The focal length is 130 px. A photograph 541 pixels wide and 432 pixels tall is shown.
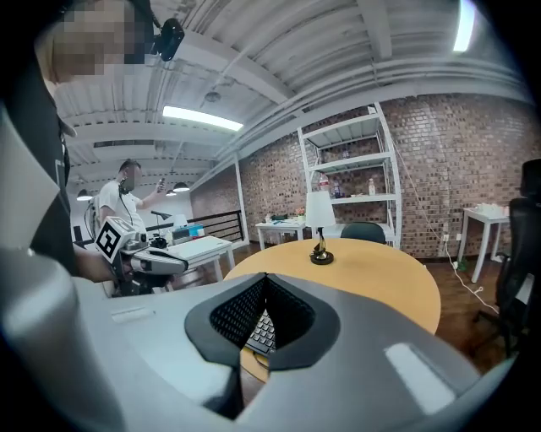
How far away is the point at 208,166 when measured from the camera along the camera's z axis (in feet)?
15.495

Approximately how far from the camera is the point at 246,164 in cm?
333.1

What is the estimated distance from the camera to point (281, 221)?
1.999 m

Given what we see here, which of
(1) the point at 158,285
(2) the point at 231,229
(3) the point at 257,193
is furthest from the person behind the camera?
(2) the point at 231,229

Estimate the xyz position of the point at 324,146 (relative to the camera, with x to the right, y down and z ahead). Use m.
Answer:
(0.932, -1.067, 1.854)

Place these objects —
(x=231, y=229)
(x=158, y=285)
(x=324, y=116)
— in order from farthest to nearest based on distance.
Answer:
1. (x=231, y=229)
2. (x=324, y=116)
3. (x=158, y=285)

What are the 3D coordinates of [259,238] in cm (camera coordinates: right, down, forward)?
(-13.0, 47.5, 219.1)

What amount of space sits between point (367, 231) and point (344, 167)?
1066 mm

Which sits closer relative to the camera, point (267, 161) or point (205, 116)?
point (205, 116)

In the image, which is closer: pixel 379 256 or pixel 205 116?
pixel 379 256

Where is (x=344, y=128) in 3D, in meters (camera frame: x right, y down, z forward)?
(0.926, -0.995, 1.232)

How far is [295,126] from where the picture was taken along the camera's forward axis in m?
2.198

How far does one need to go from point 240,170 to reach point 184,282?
10.001ft

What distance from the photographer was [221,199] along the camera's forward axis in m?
4.534

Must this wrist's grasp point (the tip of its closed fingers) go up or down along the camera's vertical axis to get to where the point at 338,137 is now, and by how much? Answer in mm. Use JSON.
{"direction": "up", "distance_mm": 1097}

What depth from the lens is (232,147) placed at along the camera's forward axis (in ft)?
9.867

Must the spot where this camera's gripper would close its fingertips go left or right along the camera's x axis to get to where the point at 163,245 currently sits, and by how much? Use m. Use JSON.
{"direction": "left", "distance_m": 0.990}

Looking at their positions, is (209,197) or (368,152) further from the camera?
(209,197)

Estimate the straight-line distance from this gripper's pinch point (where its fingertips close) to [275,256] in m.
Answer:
0.800

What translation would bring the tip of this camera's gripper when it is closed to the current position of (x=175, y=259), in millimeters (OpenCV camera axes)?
(-178, 44, 108)

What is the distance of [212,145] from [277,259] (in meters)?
3.787

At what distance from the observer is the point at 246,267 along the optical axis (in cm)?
73.9

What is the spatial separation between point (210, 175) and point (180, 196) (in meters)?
2.112

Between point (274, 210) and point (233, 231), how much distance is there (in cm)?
162.9

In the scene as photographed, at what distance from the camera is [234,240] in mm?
3726

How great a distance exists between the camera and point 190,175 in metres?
5.518

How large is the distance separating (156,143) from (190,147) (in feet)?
3.590
